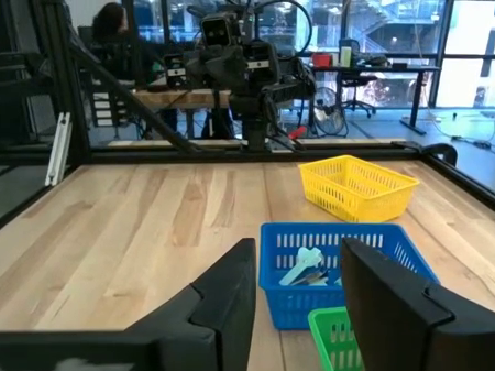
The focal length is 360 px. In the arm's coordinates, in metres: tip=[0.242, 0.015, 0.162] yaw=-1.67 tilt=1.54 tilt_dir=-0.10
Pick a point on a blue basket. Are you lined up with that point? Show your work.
Blue basket: pixel (294, 301)
Where the gripper would land if lowered straight down: below the picture
Error right in the picture ~ 0.004 m
Error up in the picture ~ 0.154 m
Picture right, in the arm's axes = (cos(yaw), sin(yaw)) = (cos(-1.67), sin(-1.67)) = (-0.099, -0.995)
Picture up, in the arm's axes = (-sin(yaw), cos(yaw)) = (0.995, -0.099)
Move = error right * picture right + error up * picture up = 0.004 * (-0.099, -0.995) + 0.154 * (0.995, -0.099) = (0.153, -0.019) m
Target = tip + move = (0.242, 0.015) + (0.153, -0.019) = (0.395, -0.004) m
Distance to move = sqrt(0.153**2 + (-0.019)**2) = 0.154 m
Lined up (within 0.02 m)? 0.154 >= 0.02, so no
